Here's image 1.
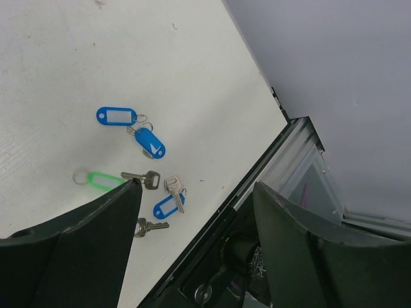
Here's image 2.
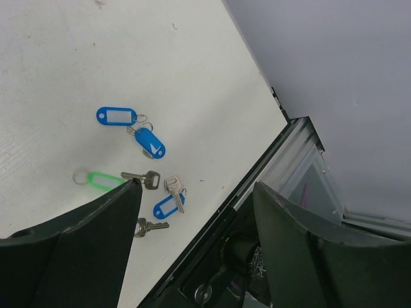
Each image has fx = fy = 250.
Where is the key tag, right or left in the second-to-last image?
left

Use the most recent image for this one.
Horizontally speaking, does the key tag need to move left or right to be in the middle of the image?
right

